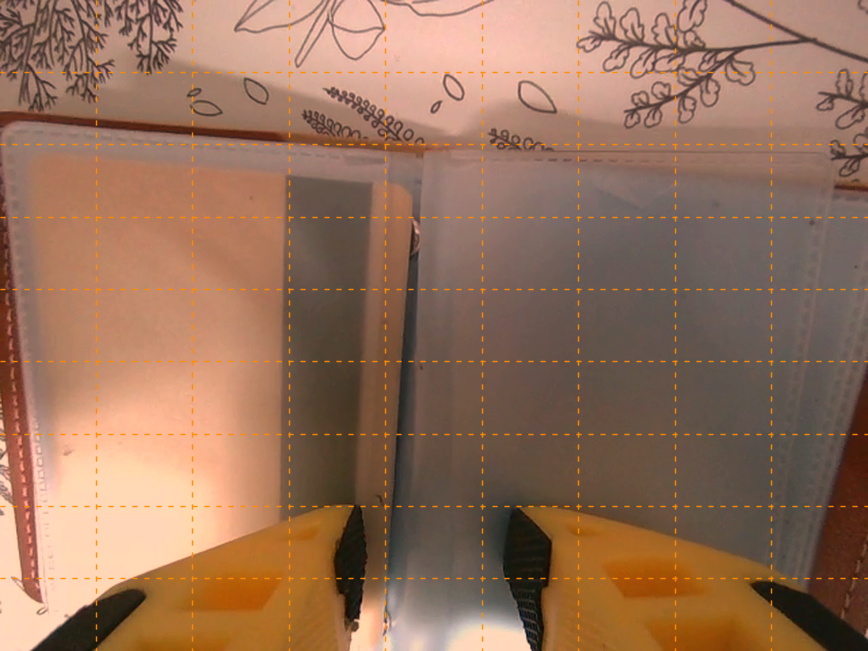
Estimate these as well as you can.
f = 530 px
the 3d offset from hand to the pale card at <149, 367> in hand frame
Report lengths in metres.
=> 0.053 meters left; 0.025 meters up; 0.014 meters forward
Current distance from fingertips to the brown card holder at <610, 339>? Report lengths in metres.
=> 0.043 meters
